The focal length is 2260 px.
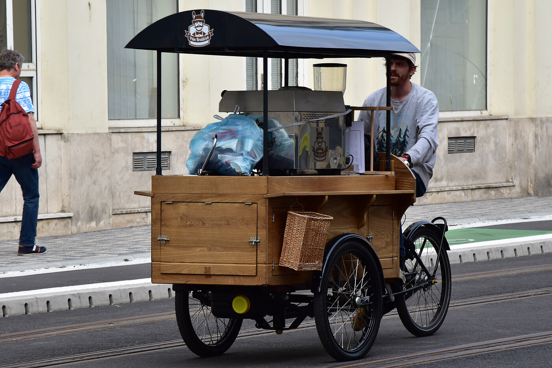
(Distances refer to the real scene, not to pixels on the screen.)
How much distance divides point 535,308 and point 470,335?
238 centimetres

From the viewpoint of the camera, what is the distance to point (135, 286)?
66.7 feet

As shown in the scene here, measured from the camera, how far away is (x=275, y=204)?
44.4 ft

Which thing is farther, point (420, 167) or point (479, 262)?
point (479, 262)

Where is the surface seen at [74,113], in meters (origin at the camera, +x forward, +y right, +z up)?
(28.82, -2.58, 0.90)

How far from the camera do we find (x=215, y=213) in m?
13.7

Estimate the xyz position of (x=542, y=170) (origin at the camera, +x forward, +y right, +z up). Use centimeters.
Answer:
(3803, 450, 22)

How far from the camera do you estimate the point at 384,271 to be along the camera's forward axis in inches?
598

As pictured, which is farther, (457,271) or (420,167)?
(457,271)

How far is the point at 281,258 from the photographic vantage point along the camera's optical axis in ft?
44.2

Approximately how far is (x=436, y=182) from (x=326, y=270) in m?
22.5

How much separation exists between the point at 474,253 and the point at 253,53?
35.9 feet

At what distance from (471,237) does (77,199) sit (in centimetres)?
514

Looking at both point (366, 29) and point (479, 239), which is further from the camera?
point (479, 239)

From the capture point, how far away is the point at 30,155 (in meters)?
23.7

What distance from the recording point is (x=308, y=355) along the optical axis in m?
14.8

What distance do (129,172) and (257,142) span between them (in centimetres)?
1624

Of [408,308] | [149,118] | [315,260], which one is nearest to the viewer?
[315,260]

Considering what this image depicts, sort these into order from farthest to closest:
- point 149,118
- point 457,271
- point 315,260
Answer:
point 149,118 > point 457,271 > point 315,260

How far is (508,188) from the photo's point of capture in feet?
124

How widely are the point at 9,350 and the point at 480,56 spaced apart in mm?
24299

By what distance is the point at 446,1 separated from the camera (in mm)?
38090

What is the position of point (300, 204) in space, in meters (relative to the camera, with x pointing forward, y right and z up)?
(13.81, 0.15, -0.13)
